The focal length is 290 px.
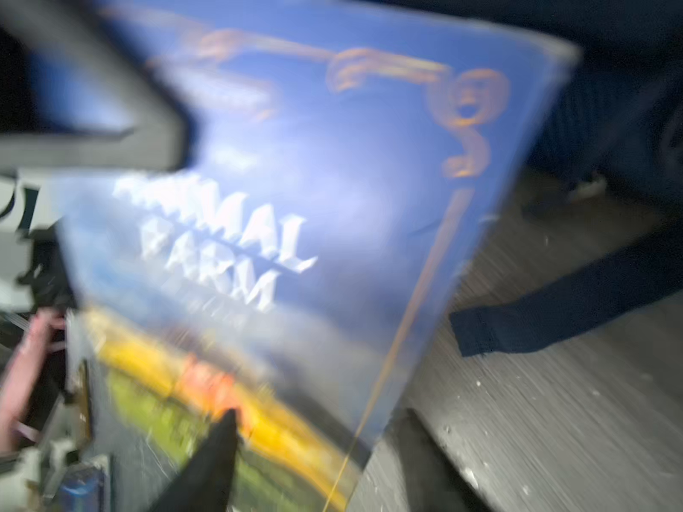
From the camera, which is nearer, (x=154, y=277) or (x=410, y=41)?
(x=410, y=41)

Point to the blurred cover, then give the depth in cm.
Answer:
(283,199), 7.3 cm

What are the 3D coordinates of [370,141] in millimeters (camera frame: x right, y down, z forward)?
(6, -23, 63)

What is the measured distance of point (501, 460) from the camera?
0.522ft

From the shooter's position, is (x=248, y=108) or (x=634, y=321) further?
(x=634, y=321)

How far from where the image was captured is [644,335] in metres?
0.136

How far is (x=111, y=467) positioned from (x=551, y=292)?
0.659m

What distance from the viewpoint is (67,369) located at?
26.69 inches

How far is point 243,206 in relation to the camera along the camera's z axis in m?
0.078

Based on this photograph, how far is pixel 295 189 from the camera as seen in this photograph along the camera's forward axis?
0.071 meters

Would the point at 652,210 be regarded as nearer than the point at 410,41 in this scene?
No

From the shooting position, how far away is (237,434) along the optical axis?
0.287ft

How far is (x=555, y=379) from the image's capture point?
15.1cm

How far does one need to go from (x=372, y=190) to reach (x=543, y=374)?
0.485 feet

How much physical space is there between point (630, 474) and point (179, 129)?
0.215 metres

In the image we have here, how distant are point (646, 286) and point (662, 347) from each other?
25 millimetres

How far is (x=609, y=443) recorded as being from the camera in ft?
0.453

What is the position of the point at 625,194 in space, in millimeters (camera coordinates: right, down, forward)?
(133, -27, 144)
